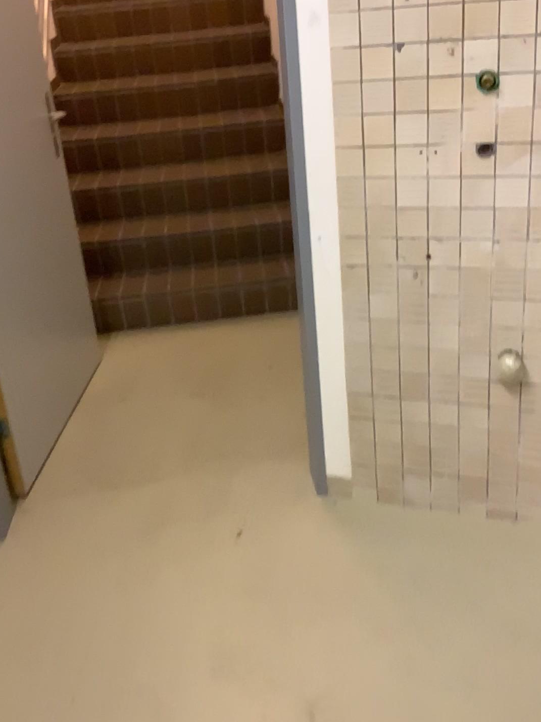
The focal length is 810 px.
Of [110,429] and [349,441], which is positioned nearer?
[349,441]

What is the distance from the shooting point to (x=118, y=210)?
12.7 feet

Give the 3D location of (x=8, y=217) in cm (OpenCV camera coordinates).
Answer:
(-80, -44, 245)

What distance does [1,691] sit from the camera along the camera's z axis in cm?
186

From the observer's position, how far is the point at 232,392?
9.98ft

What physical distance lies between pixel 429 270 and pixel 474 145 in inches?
12.6

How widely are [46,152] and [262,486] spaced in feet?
4.63

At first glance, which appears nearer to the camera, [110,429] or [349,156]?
[349,156]

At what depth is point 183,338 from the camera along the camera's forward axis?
3472 millimetres

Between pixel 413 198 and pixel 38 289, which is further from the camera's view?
pixel 38 289

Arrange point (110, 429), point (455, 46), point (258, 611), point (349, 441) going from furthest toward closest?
point (110, 429) → point (349, 441) → point (258, 611) → point (455, 46)

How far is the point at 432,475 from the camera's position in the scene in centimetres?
222

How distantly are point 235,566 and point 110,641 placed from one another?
38 cm

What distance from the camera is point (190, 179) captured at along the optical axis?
156 inches

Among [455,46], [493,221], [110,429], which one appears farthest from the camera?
[110,429]

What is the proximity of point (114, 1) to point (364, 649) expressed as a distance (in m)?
3.92

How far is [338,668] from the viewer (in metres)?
1.85

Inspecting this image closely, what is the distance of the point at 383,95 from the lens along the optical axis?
1.81 metres

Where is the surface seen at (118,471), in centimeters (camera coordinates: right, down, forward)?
(-49, 35, 262)

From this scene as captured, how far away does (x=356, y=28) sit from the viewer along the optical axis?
1761 mm

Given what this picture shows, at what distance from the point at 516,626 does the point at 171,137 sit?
115 inches

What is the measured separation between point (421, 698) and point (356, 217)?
108 cm

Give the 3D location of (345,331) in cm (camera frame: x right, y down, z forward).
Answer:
(20, -8, 211)
